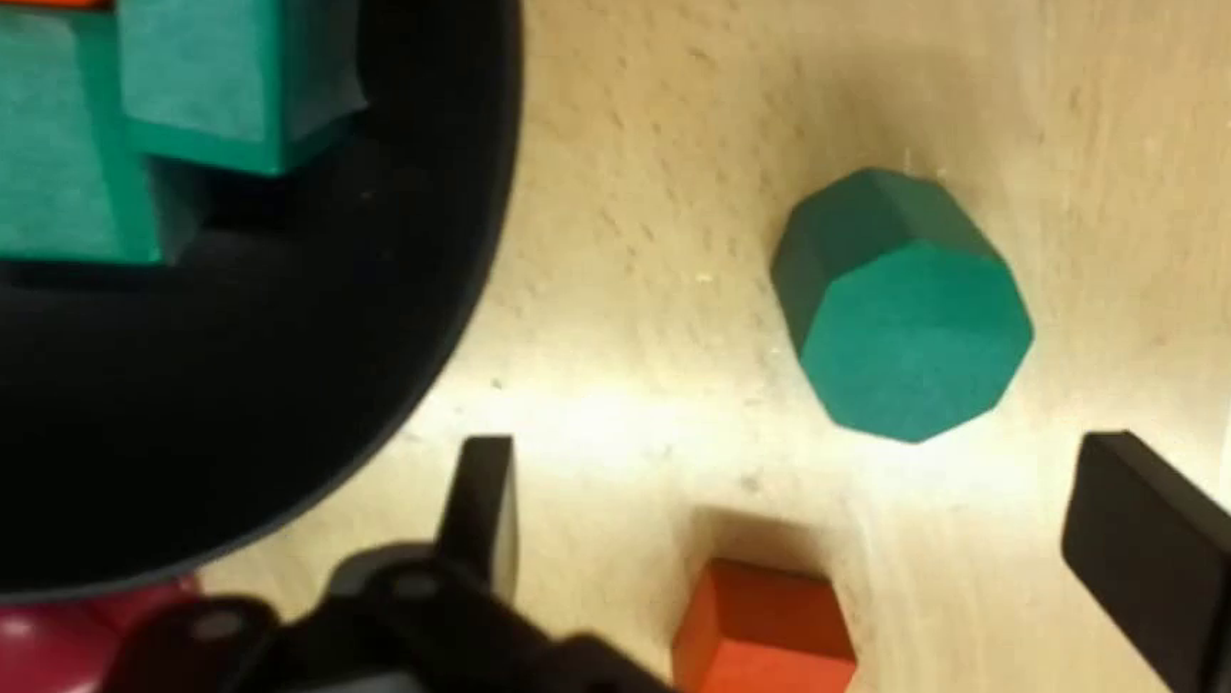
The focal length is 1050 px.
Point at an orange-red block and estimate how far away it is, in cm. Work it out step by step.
Location: (762, 650)
Edge pixels: (677, 634), (855, 670)
Span in the image = √((855 − 677)² + (670 − 634)²) = 182 px
Physical span ≈ 4.2 cm
Depth = focal length × physical span / span in the image = 1050 × 4.2 / 182 = 24.2 cm
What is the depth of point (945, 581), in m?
0.25
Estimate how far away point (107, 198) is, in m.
0.16
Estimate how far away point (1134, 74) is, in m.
0.20
